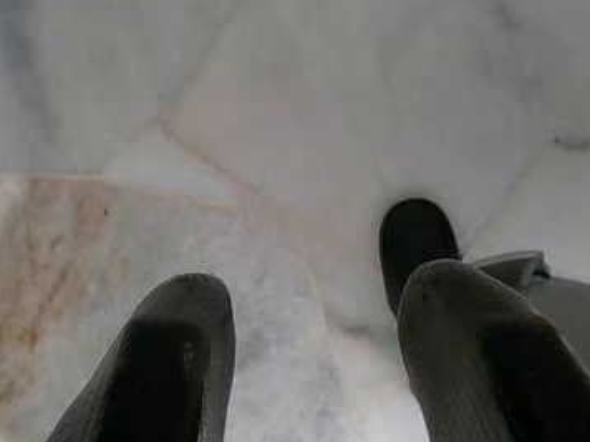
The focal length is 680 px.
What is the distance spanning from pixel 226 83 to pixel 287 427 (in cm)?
36.3

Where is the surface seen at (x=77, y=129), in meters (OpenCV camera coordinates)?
(-0.236, -0.098, 0.721)

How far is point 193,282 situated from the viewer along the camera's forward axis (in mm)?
97

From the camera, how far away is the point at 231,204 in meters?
0.70

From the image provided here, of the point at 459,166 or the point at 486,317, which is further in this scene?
the point at 459,166

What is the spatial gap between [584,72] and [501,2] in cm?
10.2

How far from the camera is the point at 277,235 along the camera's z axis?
0.69 m

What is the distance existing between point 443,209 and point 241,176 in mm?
207

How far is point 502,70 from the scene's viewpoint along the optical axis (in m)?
0.66

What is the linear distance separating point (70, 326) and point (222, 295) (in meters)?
0.68

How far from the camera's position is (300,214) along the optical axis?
2.255 feet

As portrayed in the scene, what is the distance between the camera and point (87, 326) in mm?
724

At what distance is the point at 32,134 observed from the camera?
0.73 meters

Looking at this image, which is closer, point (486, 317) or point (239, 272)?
point (486, 317)

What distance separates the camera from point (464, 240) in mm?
663

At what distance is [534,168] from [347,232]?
0.19 metres

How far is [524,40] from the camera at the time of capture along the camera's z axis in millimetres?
654

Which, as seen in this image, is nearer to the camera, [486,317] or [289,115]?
[486,317]

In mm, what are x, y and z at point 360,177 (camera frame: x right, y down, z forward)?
(65, -42, 678)

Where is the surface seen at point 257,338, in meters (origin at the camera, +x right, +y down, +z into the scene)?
(-0.039, 0.123, 0.694)

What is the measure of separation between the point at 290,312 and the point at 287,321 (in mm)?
11
